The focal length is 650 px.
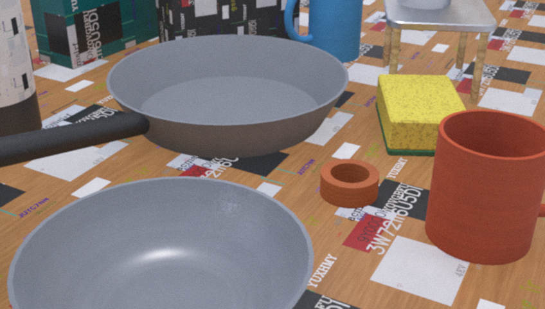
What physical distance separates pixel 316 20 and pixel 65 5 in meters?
0.294

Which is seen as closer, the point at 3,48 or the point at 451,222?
the point at 451,222

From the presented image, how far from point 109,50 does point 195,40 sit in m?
0.137

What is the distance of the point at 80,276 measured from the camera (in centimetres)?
42.0

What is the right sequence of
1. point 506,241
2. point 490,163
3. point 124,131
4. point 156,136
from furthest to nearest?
point 156,136 > point 124,131 > point 506,241 > point 490,163

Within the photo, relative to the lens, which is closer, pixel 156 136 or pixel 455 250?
pixel 455 250

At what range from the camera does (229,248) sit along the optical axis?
45.0 cm

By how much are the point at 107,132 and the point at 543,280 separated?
1.146 feet

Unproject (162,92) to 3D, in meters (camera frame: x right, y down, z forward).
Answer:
(-0.120, -0.068, 0.708)

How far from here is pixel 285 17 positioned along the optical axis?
0.777m

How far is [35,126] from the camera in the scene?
2.043 ft

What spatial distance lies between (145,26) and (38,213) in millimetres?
412

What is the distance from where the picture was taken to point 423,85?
0.647 m

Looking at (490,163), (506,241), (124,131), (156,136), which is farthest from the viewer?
(156,136)

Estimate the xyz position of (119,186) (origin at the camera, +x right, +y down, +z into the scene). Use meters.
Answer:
(-0.108, 0.022, 0.458)

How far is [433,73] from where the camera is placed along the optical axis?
77.4 cm

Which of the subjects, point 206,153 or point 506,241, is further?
point 206,153

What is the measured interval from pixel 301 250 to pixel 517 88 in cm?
44.1

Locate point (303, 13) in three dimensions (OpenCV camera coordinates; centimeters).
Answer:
(4.6, -21.3, 98.6)

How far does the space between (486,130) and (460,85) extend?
0.269m

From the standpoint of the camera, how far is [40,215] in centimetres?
50.5

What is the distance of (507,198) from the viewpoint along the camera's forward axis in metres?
0.428

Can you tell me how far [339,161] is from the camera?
1.788 ft
